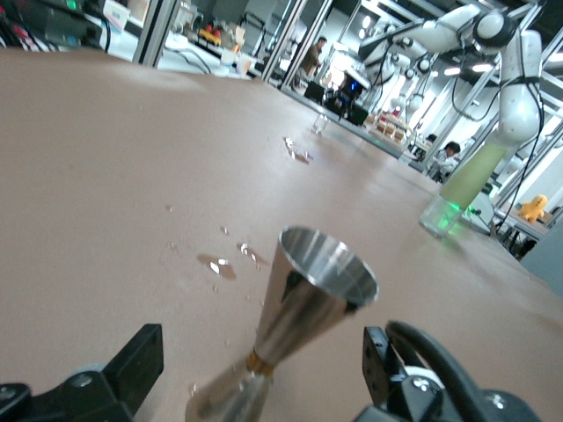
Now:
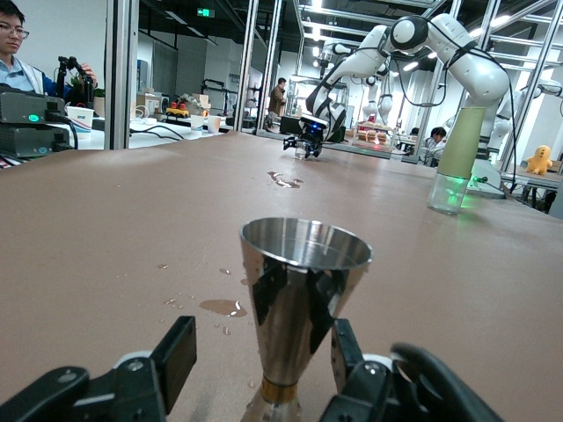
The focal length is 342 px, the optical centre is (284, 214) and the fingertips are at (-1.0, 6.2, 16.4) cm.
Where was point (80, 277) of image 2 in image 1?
[94, 196]
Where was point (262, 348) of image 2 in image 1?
[262, 329]
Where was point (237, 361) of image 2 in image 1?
[220, 319]
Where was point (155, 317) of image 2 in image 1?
[156, 257]
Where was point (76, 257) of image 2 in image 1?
[92, 173]
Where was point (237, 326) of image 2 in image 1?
[225, 287]
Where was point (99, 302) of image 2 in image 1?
[109, 227]
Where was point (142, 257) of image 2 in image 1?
[152, 192]
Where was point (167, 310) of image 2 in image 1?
[167, 253]
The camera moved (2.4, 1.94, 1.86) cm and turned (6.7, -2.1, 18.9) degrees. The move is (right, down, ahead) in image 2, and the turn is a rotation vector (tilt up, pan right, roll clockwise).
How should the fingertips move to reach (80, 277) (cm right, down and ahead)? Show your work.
In image 1: (94, 196)
Lens distortion: small
Corrected for the turn = (94, 196) rotated by (-6.7, 2.1, -18.9) degrees = (119, 295)
Parallax in x = 119 - 80 = 39 px
Pixels from centre = 119 - 284 = -165 px
Depth = (focal length * move right - pixels from centre * move ahead) / parallax = (342 * 2.4 - (-165) * 1.86) / 39 = (820.8 - (-306.9)) / 39 = 1127.7 / 39 = 28.9 cm
Right of the camera ~ -17.4 cm
Down from the camera ~ 5.4 cm
From the fingertips = (right, down, depth) - fingertips = (-17.4, 5.4, 28.9) - (-1.0, 6.2, 16.4) = (-16.4, -0.8, 12.5) cm
Between the fingers? no
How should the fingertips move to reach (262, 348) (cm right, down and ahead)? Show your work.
In image 1: (262, 329)
Lens distortion: small
Corrected for the turn = (262, 329) rotated by (-6.7, 2.1, -18.9) degrees = (321, 374)
Parallax in x = 321 - 262 = 59 px
Pixels from centre = 321 - 284 = 37 px
Depth = (focal length * move right - pixels from centre * move ahead) / parallax = (342 * 2.4 - 37 * 1.86) / 59 = (820.8 - 68.82) / 59 = 751.98 / 59 = 12.7 cm
Right of the camera = (x - centre x) * depth / focal length = (262 - 284) * 12.7 / 342 = -0.8 cm
Down from the camera = (y - centre y) * depth / focal length = (348 - 214) * 12.7 / 342 = 5.0 cm
From the fingertips = (right, down, depth) - fingertips = (-0.8, 5.0, 12.7) - (-1.0, 6.2, 16.4) = (0.2, -1.2, -3.7) cm
Between the fingers? maybe
